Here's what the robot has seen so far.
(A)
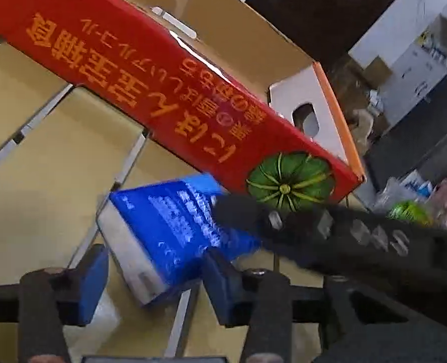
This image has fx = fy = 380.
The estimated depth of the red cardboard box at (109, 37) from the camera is twenty centimetres.
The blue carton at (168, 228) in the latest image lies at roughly seventeen centimetres from the camera.
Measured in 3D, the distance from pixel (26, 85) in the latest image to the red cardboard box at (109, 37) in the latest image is six centimetres.
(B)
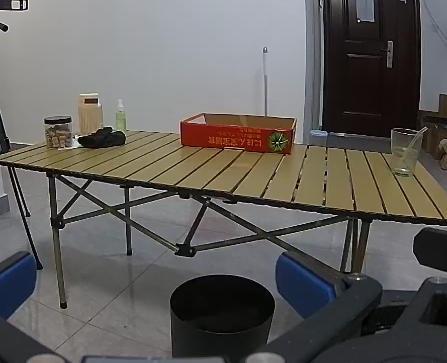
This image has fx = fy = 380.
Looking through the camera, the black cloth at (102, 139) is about one hundred nine centimetres away.
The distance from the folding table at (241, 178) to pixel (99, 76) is two hundred seventeen centimetres.
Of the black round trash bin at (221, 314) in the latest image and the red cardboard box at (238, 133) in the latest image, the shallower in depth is the black round trash bin.
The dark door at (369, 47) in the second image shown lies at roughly four hundred nine centimetres from the camera.
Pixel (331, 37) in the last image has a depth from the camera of four hundred twenty-one centimetres.
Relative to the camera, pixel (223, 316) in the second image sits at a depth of eighty-eight centimetres.
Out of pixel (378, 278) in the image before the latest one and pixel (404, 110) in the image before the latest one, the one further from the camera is pixel (404, 110) in the image before the latest one.
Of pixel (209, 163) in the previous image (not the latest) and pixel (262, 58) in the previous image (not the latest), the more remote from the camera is pixel (262, 58) in the previous image (not the latest).
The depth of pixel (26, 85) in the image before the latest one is twenty centimetres.
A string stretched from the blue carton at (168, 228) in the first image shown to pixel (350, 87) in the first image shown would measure three hundred thirty-nine centimetres.
